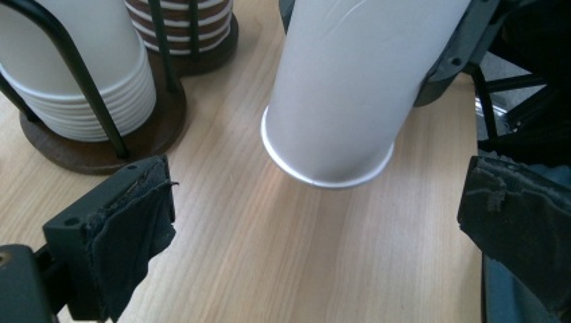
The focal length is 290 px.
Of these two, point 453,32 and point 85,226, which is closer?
point 85,226

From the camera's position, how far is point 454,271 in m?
0.221

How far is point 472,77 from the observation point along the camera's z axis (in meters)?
0.341

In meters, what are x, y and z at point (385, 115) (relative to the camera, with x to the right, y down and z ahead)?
(0.040, -0.019, 0.116)

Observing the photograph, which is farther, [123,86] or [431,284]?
[431,284]

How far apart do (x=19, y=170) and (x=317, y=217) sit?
0.664 ft

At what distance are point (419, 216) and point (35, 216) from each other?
26.9 cm

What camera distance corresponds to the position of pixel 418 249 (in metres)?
0.222

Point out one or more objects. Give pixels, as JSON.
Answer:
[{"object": "cup", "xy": [350, 86]}]

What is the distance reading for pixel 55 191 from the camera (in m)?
0.188

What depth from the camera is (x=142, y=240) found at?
7.2 cm

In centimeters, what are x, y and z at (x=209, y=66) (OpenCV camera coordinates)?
(-6.6, -8.3, 25.5)

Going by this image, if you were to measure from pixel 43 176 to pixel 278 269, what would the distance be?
0.166 meters

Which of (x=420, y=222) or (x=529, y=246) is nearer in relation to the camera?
(x=529, y=246)

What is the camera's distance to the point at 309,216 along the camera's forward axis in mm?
217

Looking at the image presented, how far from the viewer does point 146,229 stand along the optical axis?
0.240 ft

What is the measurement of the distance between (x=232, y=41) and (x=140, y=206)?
9.04 inches

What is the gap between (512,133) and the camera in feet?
1.095
